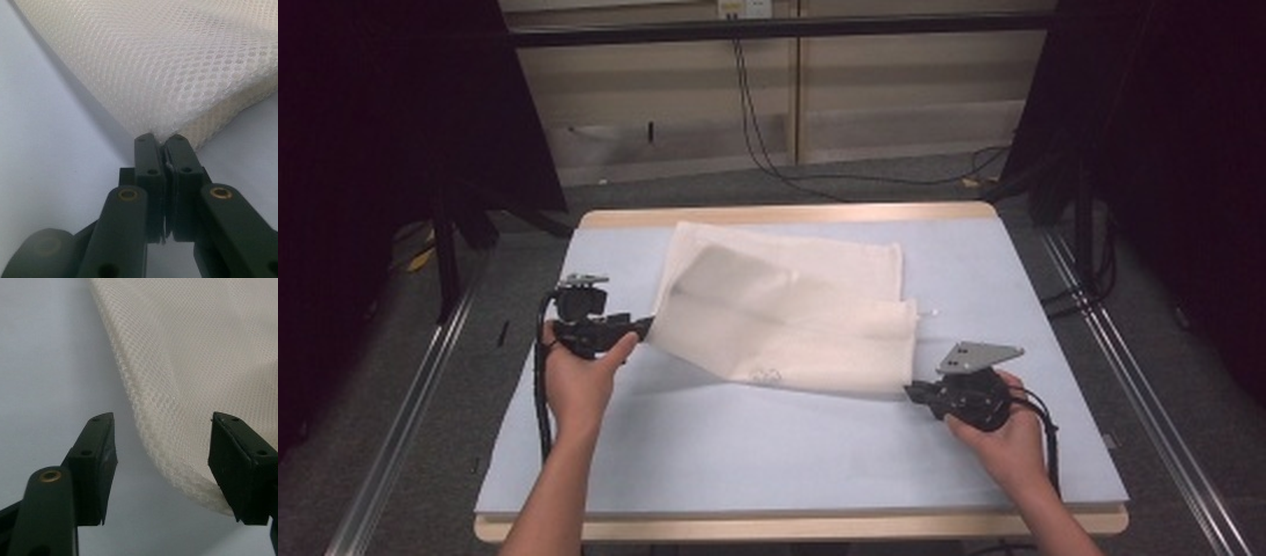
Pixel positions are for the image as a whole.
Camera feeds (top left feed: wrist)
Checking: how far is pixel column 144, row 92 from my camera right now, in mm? It's about 112 millimeters away.
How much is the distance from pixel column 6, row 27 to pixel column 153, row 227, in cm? Approximately 19.9 centimeters.
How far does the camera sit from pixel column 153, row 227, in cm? It's 7.9 centimeters away.
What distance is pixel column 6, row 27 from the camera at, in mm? I'd estimate 197 millimeters.
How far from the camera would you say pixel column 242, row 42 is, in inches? It's roughly 4.7 inches from the lens.
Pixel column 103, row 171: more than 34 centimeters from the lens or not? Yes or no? No.
